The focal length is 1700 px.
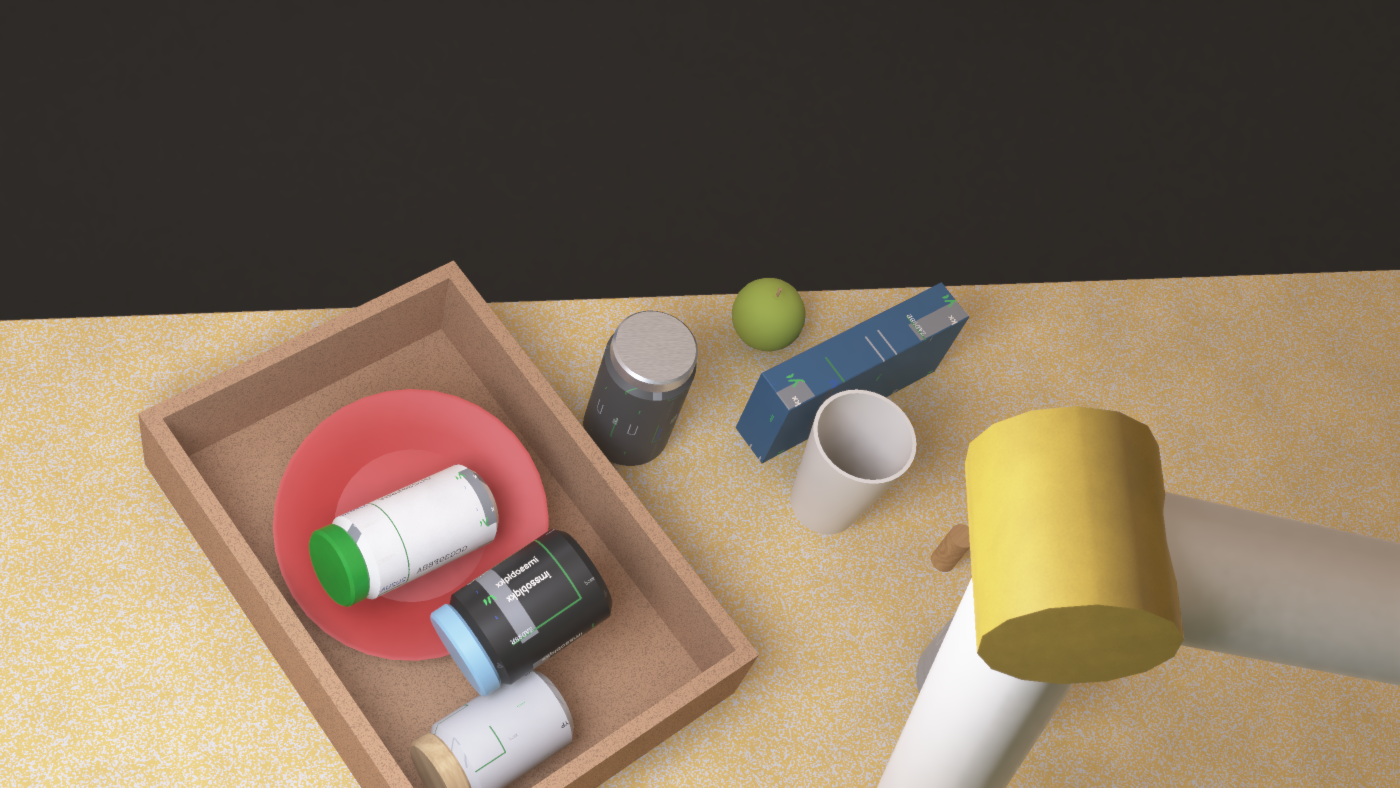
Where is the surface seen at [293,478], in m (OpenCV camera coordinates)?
(-0.284, 0.059, 1.188)

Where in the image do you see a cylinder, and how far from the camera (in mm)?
(951, 548), 1302 mm

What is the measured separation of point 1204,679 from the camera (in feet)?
4.38

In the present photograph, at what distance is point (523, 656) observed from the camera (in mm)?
1121

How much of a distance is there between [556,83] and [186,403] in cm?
123.2

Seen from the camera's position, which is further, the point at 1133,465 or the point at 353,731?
the point at 353,731

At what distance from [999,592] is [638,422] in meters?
0.63

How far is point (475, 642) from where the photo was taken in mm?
1110

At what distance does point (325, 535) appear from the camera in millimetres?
1118

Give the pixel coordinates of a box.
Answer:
[850, 365]

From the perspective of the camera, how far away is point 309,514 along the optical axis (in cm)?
119.3

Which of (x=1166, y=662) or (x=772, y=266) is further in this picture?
(x=772, y=266)

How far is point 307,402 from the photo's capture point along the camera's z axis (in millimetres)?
1285

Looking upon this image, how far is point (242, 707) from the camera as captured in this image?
3.807 feet

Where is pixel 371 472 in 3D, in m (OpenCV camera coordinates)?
(-0.235, 0.056, 1.214)

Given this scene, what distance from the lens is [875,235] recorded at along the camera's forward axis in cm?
231.1

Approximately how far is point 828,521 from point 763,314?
17.7 cm

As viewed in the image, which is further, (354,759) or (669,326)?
(669,326)

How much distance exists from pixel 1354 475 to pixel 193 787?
3.227 ft
